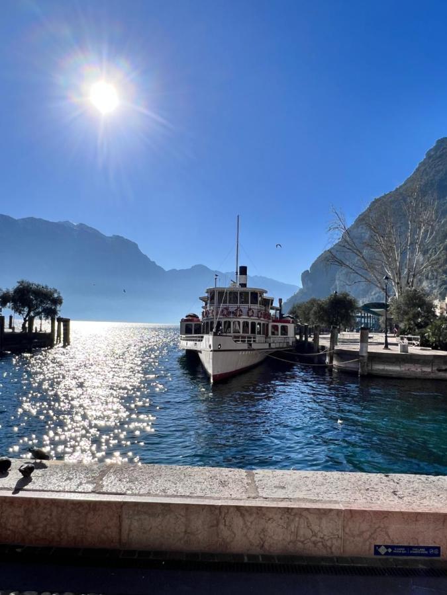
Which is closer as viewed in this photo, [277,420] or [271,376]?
[277,420]

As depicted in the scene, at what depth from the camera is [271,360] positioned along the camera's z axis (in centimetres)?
3888

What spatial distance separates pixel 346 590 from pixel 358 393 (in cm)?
2089

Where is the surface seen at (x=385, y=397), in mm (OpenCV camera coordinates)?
(9014, 5597, 20766)

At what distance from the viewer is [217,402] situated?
67.2 ft

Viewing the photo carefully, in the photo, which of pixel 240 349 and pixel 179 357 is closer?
pixel 240 349

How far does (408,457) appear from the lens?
11.4m

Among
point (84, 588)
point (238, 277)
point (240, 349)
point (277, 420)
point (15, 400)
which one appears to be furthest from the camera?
point (238, 277)

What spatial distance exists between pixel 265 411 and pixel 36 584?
15.7 m

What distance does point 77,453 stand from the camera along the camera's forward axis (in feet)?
40.8

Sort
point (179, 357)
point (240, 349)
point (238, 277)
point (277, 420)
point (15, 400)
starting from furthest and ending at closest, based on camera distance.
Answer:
point (179, 357) → point (238, 277) → point (240, 349) → point (15, 400) → point (277, 420)

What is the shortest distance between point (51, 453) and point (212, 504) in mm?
11006

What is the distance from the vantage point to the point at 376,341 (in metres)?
43.3

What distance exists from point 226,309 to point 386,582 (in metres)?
29.9

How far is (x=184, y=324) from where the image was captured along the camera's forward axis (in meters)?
46.2

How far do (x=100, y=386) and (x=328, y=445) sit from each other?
60.6 feet

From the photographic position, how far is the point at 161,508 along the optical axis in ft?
11.3

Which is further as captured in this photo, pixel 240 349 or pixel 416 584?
pixel 240 349

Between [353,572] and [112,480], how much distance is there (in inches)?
103

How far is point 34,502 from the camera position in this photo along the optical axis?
3496mm

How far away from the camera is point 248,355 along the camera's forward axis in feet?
102

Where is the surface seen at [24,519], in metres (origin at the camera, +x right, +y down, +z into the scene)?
(-1.87, 2.10, 3.50)

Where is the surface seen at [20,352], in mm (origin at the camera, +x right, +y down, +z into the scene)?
(-27189, 7395, 49781)
